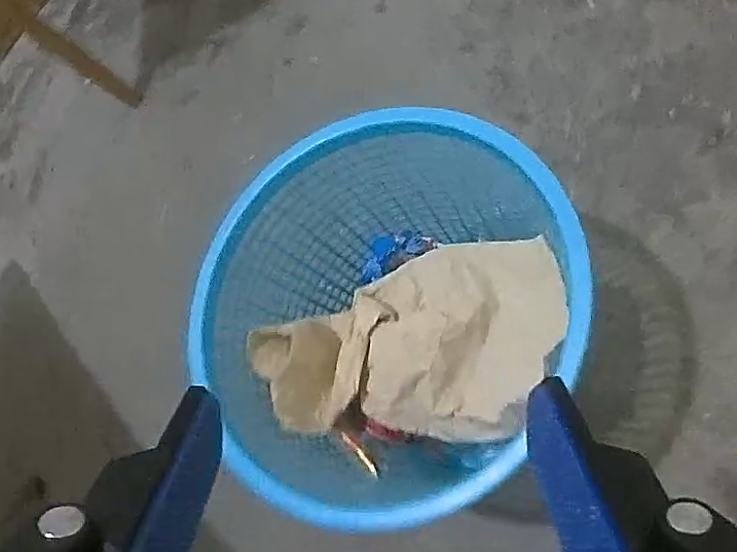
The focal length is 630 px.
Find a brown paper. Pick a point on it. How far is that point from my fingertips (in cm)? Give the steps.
Where the fingertips would meet: at (373, 416), depth ≈ 12.9 cm
Brown paper: at (441, 350), depth ≈ 40.0 cm
Forward = object depth - fingertip depth = 40.0 - 12.9 = 27.1 cm
Right of the fingertips ≈ 4.6 cm
Down from the fingertips ≈ 3.2 cm
Distance = √(forward² + right² + down²) = √(27.1² + 4.6² + 3.2²) = 27.7 cm
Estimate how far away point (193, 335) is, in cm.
39.5
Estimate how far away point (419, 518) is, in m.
0.292
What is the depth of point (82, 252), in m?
0.834
